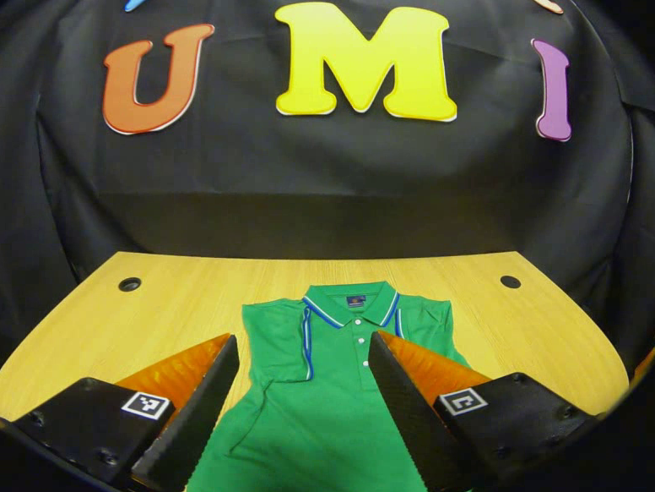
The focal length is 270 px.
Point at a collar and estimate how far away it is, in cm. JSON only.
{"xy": [329, 308], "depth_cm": 42.3}
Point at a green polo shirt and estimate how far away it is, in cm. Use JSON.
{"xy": [306, 420], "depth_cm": 23.3}
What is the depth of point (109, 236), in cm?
57.3
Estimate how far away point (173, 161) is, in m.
0.491
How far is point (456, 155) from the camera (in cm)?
44.4
